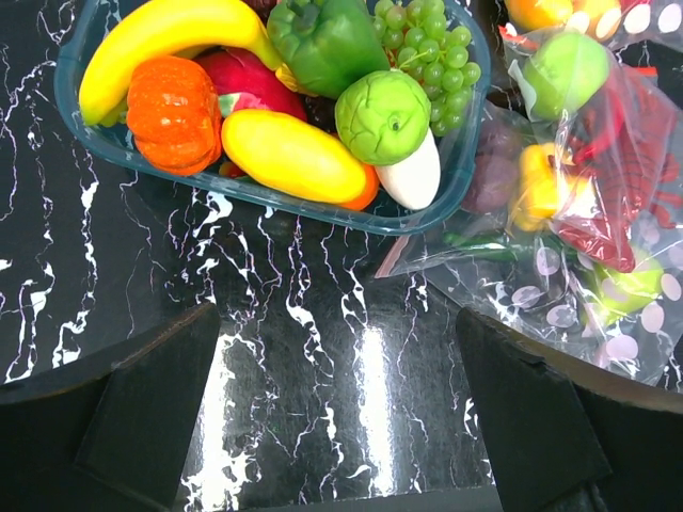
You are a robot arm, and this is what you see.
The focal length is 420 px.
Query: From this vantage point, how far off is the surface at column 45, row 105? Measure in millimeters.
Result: Roughly 417 millimeters
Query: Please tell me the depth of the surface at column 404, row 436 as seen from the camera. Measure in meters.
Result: Roughly 0.406 meters
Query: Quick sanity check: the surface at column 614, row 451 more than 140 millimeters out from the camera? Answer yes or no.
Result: No
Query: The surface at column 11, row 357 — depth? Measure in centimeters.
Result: Roughly 37.4 centimeters
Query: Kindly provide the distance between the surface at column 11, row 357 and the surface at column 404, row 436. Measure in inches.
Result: Roughly 14.7 inches
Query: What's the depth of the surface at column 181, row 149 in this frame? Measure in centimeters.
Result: Roughly 28.4 centimeters
